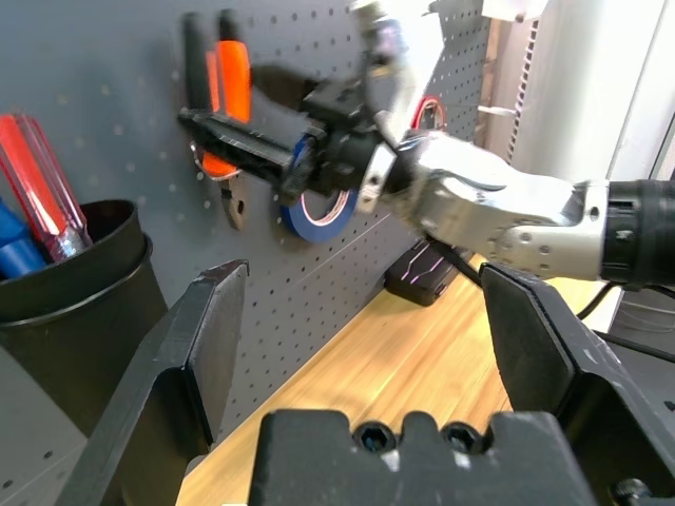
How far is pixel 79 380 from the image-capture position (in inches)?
7.44

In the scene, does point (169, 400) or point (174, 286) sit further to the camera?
point (174, 286)

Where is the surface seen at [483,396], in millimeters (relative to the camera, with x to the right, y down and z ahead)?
(170, 163, 466)

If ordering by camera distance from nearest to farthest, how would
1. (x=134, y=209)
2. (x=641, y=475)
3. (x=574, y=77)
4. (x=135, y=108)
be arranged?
1. (x=641, y=475)
2. (x=134, y=209)
3. (x=135, y=108)
4. (x=574, y=77)

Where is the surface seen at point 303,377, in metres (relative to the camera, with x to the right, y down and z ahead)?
(-0.037, 0.152, 0.504)

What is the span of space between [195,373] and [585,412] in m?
0.077

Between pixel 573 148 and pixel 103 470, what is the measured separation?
0.953m

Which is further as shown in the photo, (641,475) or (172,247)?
(172,247)

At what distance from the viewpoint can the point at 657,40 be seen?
0.702 m

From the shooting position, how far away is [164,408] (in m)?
0.078

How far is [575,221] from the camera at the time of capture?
224 mm

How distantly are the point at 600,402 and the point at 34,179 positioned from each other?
244mm

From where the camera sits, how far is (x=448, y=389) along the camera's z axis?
0.477 metres

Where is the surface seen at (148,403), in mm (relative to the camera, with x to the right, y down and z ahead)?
(-33, 26, 73)

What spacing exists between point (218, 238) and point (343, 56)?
0.219 meters

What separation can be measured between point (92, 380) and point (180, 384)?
0.455ft

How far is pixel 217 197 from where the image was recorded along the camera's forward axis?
1.116 ft

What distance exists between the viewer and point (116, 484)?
61 millimetres

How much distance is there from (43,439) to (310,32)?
1.247 feet

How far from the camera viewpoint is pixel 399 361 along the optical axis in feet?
1.696

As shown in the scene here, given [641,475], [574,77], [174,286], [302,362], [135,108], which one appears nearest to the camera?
[641,475]

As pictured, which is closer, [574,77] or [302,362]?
[302,362]

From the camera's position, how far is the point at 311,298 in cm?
49.2
